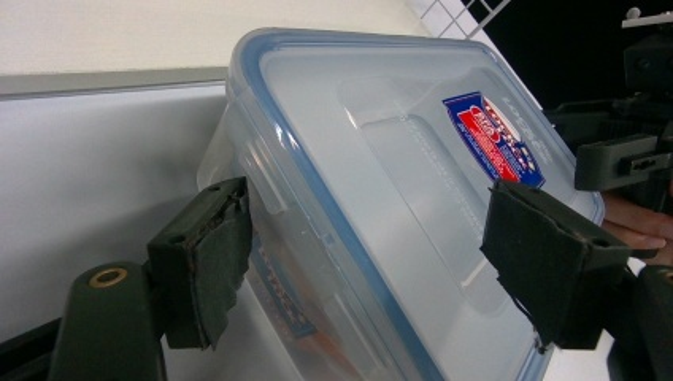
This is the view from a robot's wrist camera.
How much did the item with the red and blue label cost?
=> I can't tell its cost from the photo.
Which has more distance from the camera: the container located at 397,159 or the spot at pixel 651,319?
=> The container located at 397,159
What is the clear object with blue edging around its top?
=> A plastic storage container
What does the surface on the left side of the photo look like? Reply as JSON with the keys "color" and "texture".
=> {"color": "white or light grey", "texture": "smooth"}
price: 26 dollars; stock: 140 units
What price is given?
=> The price given is 26 dollars.
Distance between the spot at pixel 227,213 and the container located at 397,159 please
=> Around 5.4 centimetres
